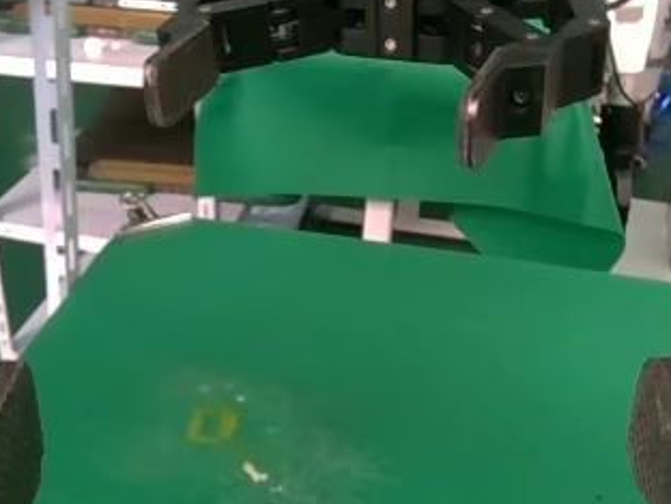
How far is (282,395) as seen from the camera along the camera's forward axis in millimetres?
662

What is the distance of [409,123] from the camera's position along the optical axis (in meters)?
1.420

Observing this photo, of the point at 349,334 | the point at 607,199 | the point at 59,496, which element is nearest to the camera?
the point at 59,496

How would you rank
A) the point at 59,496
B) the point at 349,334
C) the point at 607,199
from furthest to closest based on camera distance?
1. the point at 607,199
2. the point at 349,334
3. the point at 59,496

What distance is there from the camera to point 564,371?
2.372 feet

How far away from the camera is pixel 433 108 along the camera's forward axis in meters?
1.408

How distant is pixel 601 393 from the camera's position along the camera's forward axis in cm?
70.3

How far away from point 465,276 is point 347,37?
1.627 ft

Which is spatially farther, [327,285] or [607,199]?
[607,199]

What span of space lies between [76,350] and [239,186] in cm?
82.2

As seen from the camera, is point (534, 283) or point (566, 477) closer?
point (566, 477)

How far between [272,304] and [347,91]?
2.347ft

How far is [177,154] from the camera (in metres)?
1.827

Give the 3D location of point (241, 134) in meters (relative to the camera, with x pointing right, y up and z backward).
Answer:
(-0.147, 0.178, -1.455)

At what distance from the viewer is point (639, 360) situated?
0.745m

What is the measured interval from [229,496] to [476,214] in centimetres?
95.3

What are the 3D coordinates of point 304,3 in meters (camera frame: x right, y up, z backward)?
(-0.012, 0.090, -0.350)

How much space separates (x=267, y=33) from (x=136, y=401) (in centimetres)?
35.9

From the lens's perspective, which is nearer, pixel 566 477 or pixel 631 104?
pixel 566 477

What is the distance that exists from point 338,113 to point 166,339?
0.784 meters

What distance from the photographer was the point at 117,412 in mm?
623

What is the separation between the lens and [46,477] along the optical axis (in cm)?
56.3

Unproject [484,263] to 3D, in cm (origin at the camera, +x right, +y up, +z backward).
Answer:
(13.3, -1.2, -85.6)
